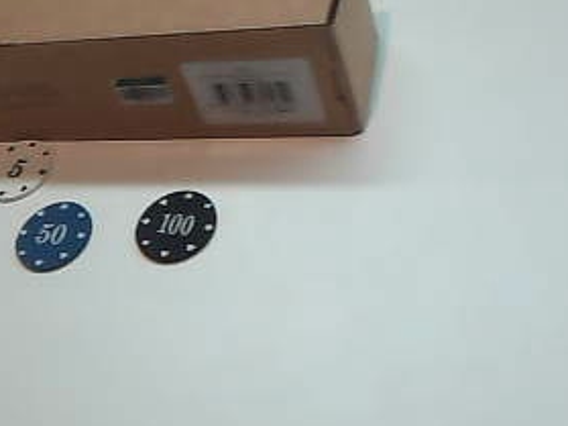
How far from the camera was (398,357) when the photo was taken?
35.1cm

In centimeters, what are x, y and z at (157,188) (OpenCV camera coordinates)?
(-5.9, -1.1, 43.2)

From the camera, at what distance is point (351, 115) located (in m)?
0.41

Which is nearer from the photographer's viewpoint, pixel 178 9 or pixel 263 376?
pixel 263 376

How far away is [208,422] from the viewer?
0.35 meters

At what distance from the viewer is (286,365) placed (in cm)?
35.9

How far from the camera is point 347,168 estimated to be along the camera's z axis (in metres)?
0.41

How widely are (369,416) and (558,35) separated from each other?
7.79 inches

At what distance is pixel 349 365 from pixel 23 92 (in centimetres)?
21.1

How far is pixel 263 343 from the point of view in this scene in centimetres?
36.8

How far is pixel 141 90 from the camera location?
425 millimetres

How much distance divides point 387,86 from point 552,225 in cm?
10.6

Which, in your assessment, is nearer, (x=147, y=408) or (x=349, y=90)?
(x=147, y=408)

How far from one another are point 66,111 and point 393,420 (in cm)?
22.2

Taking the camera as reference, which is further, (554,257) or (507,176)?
(507,176)

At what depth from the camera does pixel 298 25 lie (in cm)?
37.4

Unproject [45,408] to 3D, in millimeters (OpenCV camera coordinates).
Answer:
(-97, 79, 375)

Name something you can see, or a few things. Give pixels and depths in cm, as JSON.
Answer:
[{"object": "white chip", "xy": [17, 172], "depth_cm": 46.1}, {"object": "long brown rectangular box", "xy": [94, 35], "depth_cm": 40.5}]
